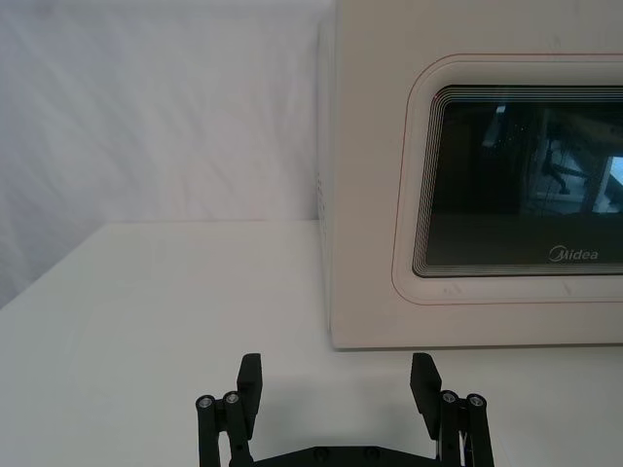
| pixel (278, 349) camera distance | 31.6 cm |
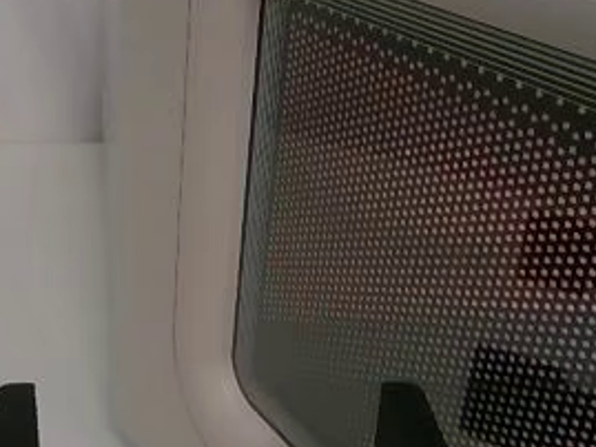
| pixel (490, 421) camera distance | 19.2 cm |
